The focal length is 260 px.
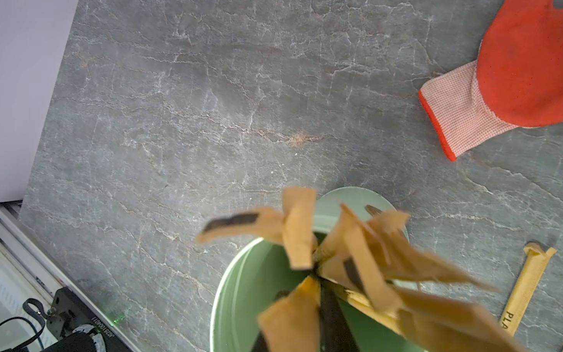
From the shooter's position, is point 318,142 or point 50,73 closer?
point 318,142

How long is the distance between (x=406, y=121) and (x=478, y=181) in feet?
0.257

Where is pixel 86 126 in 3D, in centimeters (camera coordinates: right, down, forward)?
(-29.1, -7.0, 41.2)

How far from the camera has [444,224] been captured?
227 mm

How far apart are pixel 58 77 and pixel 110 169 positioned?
17.8cm

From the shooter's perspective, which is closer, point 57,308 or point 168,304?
point 168,304

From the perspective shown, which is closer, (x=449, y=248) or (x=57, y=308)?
(x=449, y=248)

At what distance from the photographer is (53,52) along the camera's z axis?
1.416ft

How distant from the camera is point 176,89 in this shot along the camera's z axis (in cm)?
34.0

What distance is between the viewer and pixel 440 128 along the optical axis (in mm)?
212

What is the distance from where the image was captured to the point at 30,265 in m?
0.482

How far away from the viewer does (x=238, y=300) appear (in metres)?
0.155

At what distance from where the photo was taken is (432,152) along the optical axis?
22.7 centimetres

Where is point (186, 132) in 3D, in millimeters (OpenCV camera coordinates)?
(-118, -52, 337)

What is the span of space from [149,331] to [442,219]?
39.1 cm

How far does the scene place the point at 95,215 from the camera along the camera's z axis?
41.3cm

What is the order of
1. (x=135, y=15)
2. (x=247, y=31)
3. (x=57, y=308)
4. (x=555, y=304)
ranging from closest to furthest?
(x=555, y=304) < (x=247, y=31) < (x=135, y=15) < (x=57, y=308)

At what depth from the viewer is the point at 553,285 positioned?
19.9 centimetres

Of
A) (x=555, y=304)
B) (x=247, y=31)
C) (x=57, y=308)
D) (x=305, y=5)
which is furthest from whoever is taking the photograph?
(x=57, y=308)

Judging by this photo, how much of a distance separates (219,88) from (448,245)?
287 mm

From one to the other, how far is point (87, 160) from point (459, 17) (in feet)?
1.651

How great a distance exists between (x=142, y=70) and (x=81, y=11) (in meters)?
0.157

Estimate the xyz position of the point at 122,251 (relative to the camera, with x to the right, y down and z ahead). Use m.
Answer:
(-0.223, 0.097, 0.394)
